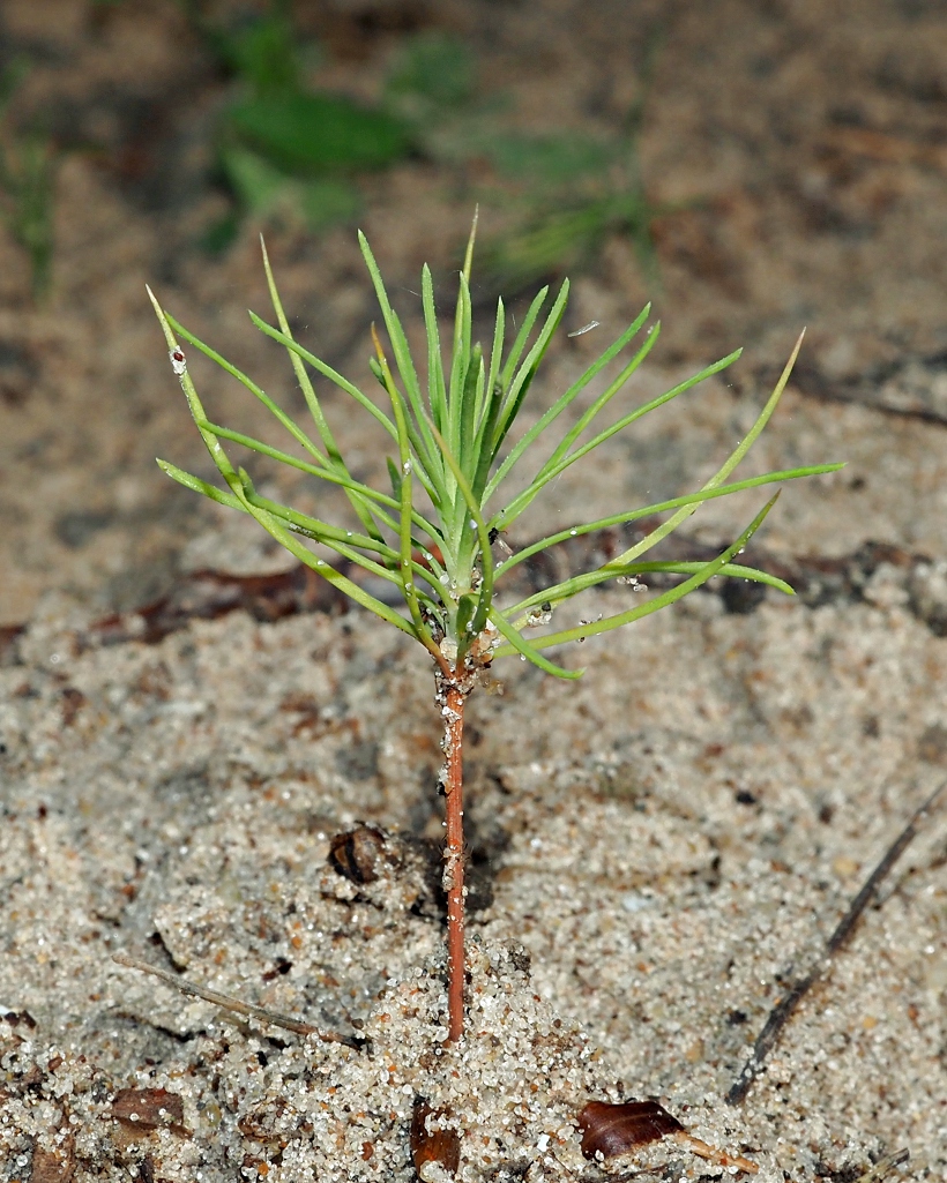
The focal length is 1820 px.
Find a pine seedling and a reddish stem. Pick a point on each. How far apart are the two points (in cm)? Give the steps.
Pine seedling: at (463, 503), depth ≈ 13.9 cm
Reddish stem: at (455, 859), depth ≈ 14.5 cm
Difference across the image ≈ 2.8 cm
Depth difference = 14.5 - 13.9 = 0.6 cm
Total distance = √(difference across the image² + depth difference²) = √(2.8² + 0.6²) = 2.9 cm
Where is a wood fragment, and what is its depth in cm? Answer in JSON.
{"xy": [238, 1005], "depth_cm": 15.4}
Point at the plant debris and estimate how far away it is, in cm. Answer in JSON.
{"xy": [641, 1132], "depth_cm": 15.0}
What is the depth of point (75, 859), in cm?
17.1
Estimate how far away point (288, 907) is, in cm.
16.4
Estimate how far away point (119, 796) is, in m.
0.178
